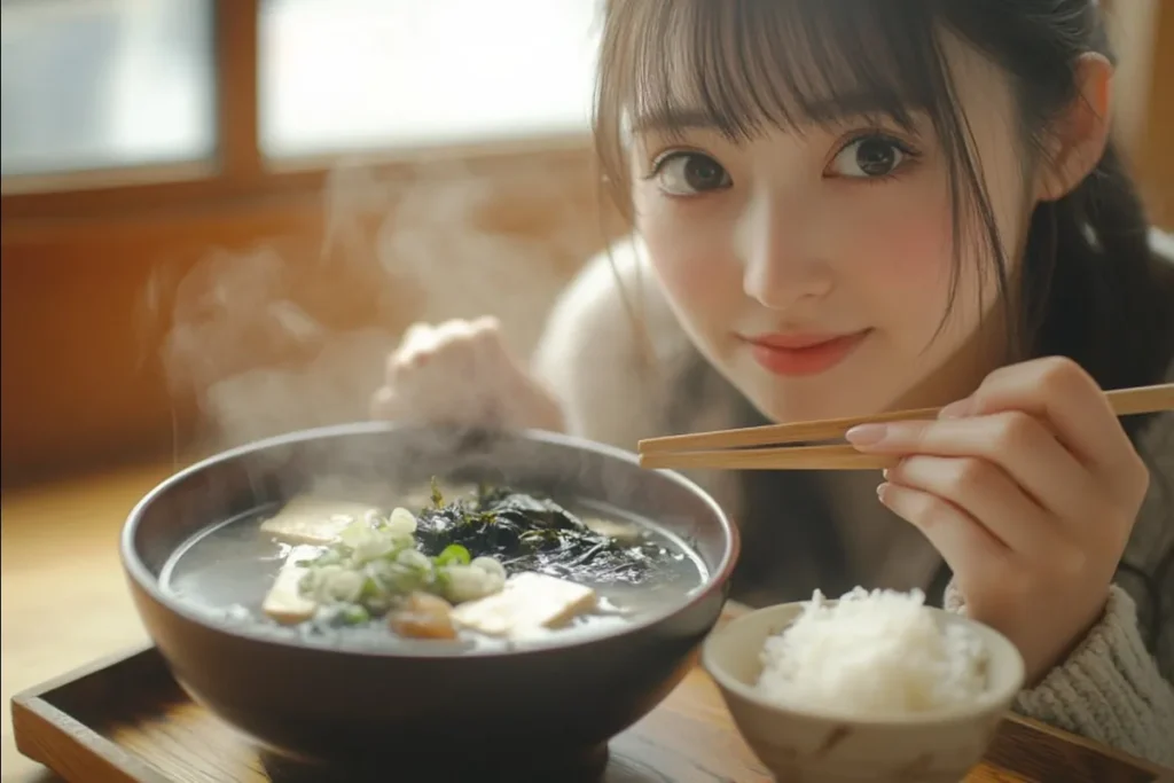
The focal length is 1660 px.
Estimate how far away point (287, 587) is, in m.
0.46
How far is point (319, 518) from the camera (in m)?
0.53
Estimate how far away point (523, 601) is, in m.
0.47
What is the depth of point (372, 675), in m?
0.43
